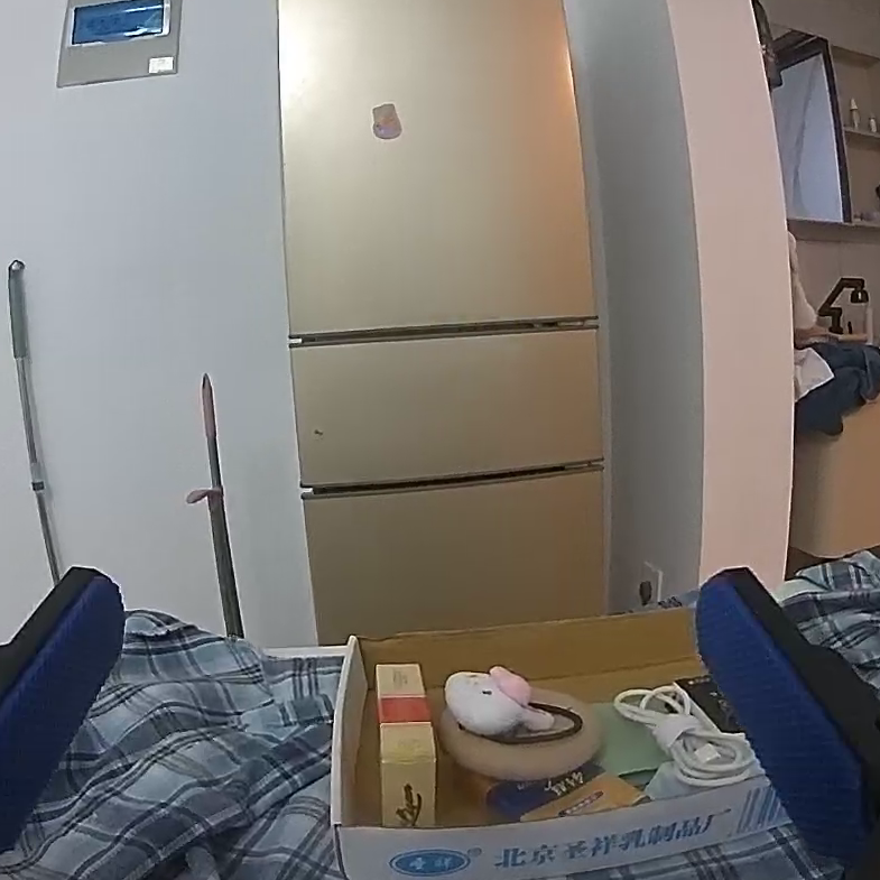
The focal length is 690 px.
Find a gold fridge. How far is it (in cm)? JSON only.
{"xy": [434, 194], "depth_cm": 112.1}
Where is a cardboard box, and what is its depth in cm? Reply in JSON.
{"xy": [639, 650], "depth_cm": 40.9}
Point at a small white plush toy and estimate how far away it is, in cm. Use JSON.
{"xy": [490, 705], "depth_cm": 27.9}
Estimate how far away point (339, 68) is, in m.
1.090
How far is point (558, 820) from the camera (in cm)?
22.4
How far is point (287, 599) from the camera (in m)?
1.637
